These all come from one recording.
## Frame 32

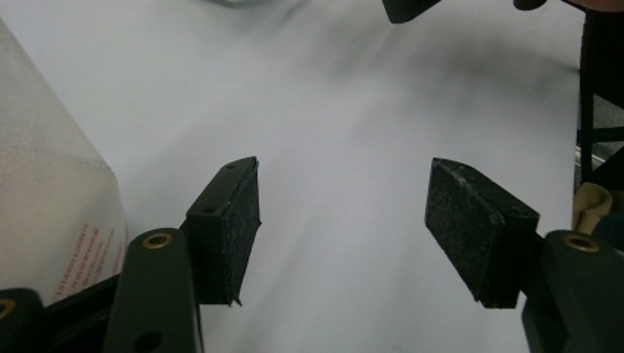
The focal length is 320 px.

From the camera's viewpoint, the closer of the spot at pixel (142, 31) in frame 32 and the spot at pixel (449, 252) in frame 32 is the spot at pixel (449, 252) in frame 32.
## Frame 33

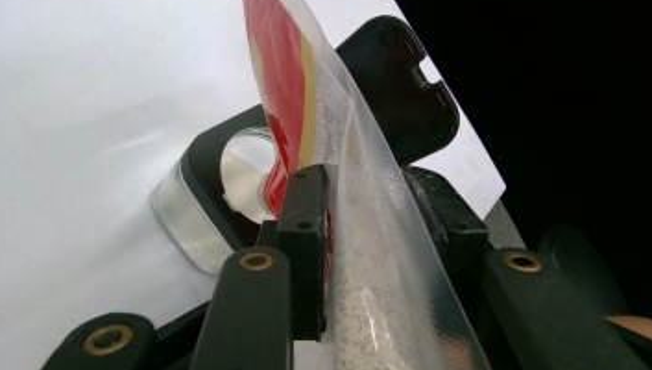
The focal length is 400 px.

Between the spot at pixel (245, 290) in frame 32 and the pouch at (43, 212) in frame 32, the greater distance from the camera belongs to the spot at pixel (245, 290) in frame 32.
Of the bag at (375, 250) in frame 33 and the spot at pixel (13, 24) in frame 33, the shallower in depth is the bag at (375, 250) in frame 33.
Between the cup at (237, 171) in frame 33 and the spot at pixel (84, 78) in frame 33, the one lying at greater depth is the spot at pixel (84, 78) in frame 33.
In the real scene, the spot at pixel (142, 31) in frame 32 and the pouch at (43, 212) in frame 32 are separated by 0.202 m, point to point.
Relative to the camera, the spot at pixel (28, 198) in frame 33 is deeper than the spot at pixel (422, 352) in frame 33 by 0.150 m.
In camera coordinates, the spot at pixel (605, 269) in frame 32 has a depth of 0.060 m.
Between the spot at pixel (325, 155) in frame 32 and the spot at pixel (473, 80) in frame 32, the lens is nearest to the spot at pixel (325, 155) in frame 32.
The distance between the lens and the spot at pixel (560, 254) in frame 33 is 0.417 m.
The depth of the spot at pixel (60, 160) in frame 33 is 0.233 m.
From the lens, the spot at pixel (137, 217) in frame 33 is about 0.249 m away.
